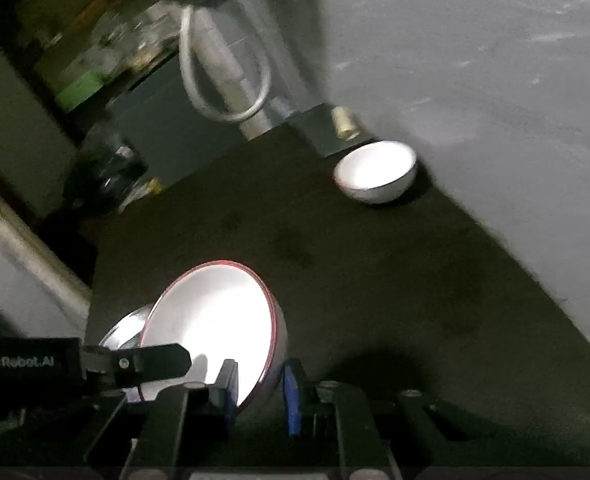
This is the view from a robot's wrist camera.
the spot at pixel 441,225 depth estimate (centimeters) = 35
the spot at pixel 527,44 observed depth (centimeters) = 14
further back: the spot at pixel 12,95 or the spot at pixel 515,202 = spot at pixel 12,95
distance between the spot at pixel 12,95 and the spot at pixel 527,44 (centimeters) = 224
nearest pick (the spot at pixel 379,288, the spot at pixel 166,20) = spot at pixel 379,288
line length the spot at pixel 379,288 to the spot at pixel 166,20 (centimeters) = 138
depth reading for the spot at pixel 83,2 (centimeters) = 152
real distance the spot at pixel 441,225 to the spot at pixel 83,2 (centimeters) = 216
